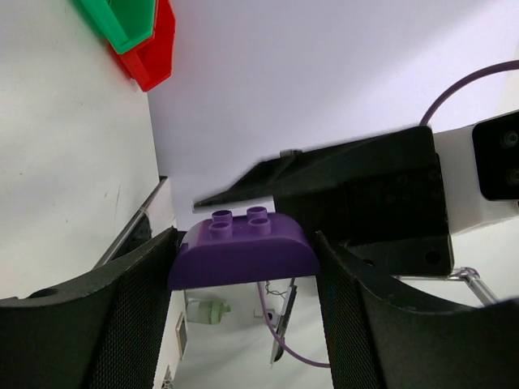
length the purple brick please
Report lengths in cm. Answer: 5.2 cm
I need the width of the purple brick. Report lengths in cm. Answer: 3.1 cm
